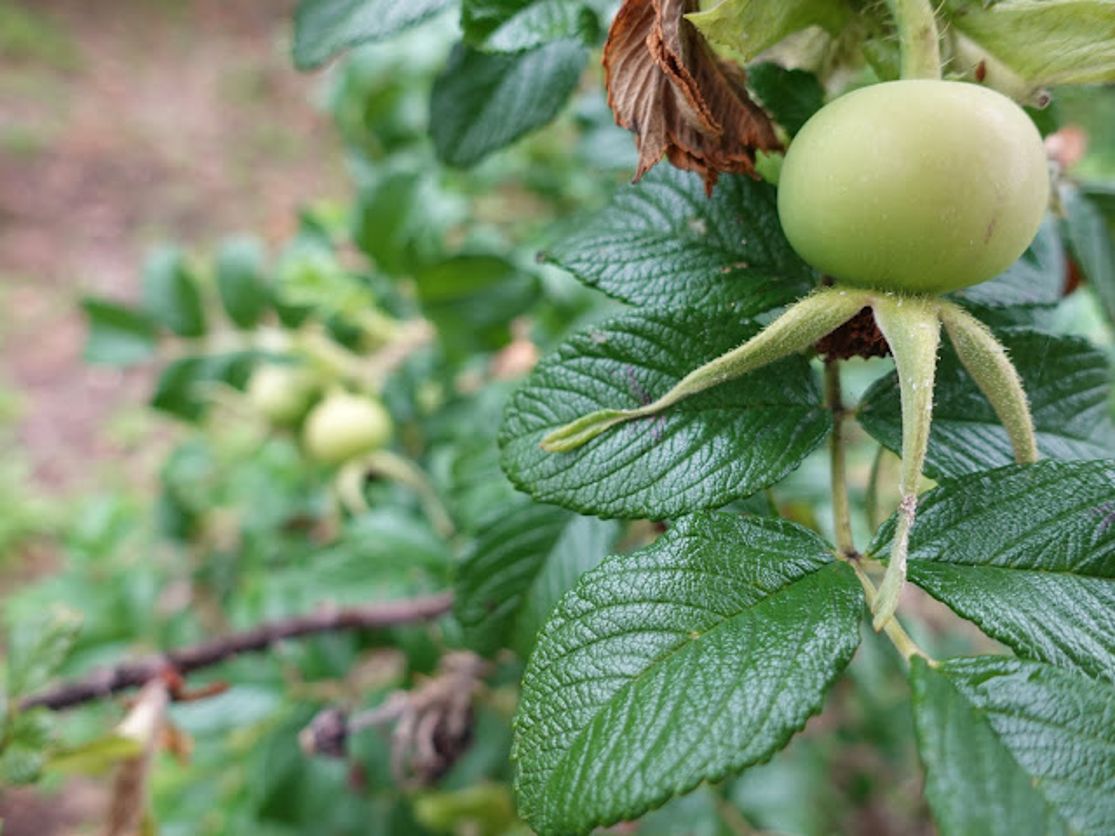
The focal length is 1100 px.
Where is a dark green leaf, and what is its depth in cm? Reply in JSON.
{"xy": [671, 439], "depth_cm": 11.0}
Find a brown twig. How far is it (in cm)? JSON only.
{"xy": [236, 648], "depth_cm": 18.8}
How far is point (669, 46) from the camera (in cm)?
10.5
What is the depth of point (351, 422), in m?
0.24
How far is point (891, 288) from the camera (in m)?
0.11
